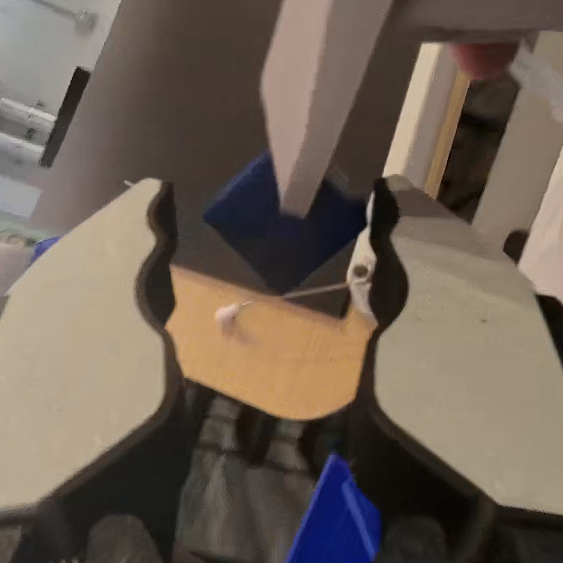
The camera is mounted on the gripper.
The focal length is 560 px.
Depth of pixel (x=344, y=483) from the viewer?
Roughly 0.416 metres from the viewpoint.
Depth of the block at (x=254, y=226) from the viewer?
Roughly 0.116 metres from the viewpoint.
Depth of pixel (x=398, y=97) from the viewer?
Roughly 0.288 metres from the viewpoint.
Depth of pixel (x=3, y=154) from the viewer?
Roughly 4.121 metres from the viewpoint.
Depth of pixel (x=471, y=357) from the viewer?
Roughly 0.082 metres from the viewpoint.
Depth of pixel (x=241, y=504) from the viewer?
Roughly 3.456 metres from the viewpoint.
